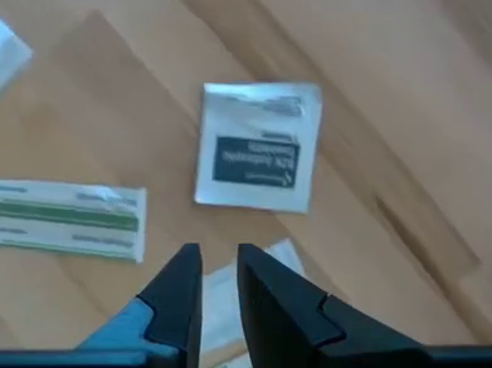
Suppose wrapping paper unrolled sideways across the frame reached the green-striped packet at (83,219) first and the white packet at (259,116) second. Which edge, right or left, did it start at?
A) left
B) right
A) left
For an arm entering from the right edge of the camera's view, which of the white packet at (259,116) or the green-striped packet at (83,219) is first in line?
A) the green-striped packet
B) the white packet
B) the white packet
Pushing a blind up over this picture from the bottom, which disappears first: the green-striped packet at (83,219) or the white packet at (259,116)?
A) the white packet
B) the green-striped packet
B) the green-striped packet
